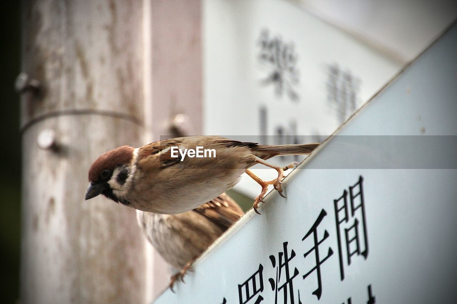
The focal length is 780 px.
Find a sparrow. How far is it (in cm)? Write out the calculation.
Position in the image: (182, 172)
Opposite edges: (89, 185), (317, 145)
Span in the image = √((317 - 89)² + (185 - 145)²) = 231 px
Real span ≈ 12.8 cm
Distance from the camera = focal length × real span / span in the image = 780 × 12.8 / 231 = 43.2 cm
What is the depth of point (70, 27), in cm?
63.4
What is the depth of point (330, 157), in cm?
41.6
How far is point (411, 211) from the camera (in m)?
0.388
